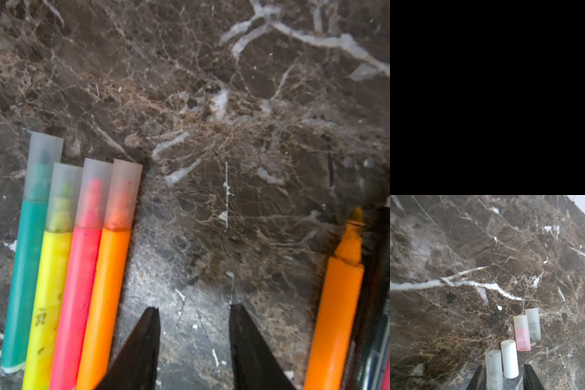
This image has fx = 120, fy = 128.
claw alignment to the pink-tinted cap @ x=522, y=333 (mm; positive means left and down)	(-19, -1)
the white cap @ x=509, y=359 depth (from camera) (mm)	116
EE-frame delta to the translucent cap @ x=494, y=374 (mm; use signs: + is left and down and forward)	(+9, +16, +8)
